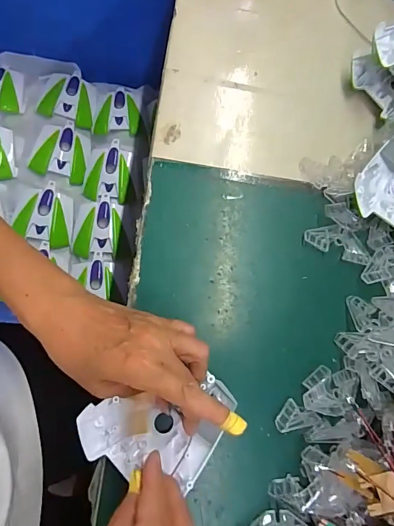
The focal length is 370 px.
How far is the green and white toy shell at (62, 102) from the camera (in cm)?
65.9
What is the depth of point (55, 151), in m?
0.614
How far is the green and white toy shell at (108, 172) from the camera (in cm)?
63.8
